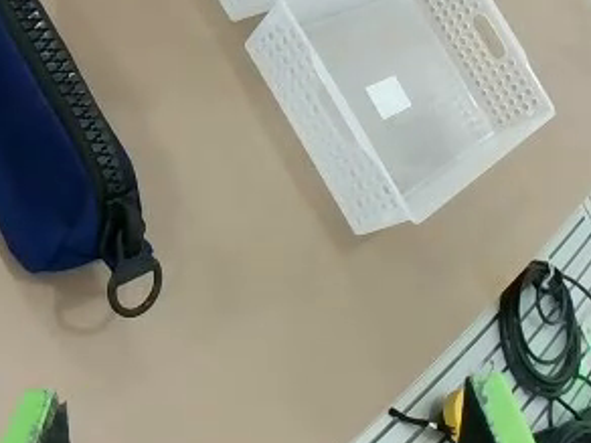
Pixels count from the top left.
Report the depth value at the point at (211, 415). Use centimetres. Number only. 49.3
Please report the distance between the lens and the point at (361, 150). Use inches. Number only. 22.0
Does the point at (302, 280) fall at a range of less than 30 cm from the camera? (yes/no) no
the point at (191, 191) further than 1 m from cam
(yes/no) no
